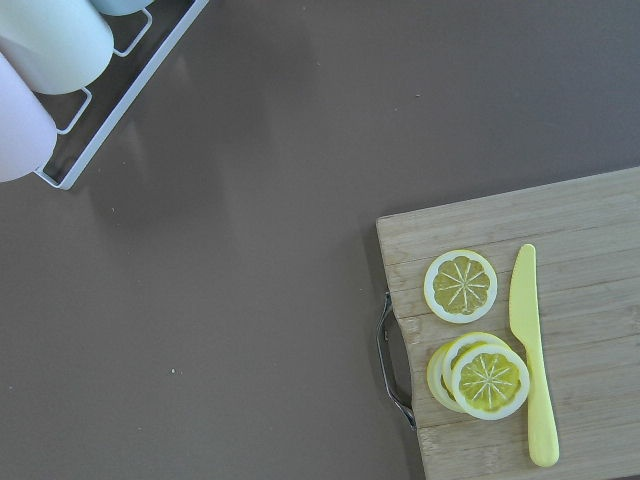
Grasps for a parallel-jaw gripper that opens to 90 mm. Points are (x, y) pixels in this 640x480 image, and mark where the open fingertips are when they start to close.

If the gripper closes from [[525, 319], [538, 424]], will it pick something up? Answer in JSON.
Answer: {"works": false, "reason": "slips"}

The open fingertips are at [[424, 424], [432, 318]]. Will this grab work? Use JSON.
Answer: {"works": false, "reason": "slips"}

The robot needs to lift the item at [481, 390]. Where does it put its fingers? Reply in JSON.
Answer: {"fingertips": [[446, 329], [510, 421]]}

